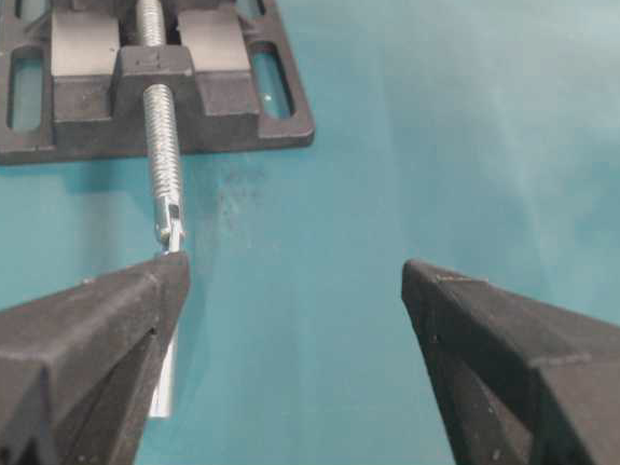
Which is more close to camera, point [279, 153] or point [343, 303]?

point [343, 303]

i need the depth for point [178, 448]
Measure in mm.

269

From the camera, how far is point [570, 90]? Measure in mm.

449

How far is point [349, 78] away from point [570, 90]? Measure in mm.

147

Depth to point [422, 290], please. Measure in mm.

151

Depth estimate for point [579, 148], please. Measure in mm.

415

